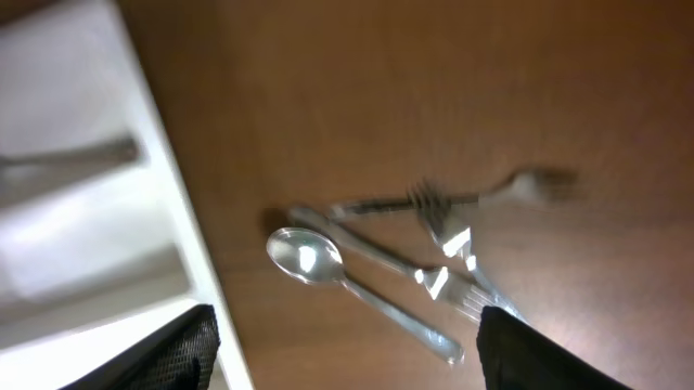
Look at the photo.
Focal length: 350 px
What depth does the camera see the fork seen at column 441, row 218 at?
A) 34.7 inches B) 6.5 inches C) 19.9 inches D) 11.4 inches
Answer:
D
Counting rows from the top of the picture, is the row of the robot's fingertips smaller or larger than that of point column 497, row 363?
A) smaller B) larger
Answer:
A
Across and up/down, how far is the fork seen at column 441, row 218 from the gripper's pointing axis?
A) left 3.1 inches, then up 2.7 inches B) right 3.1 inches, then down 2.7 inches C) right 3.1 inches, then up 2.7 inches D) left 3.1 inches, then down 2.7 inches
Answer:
B
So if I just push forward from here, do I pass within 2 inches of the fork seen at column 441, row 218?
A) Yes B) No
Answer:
B
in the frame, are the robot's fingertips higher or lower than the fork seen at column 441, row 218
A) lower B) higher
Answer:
A
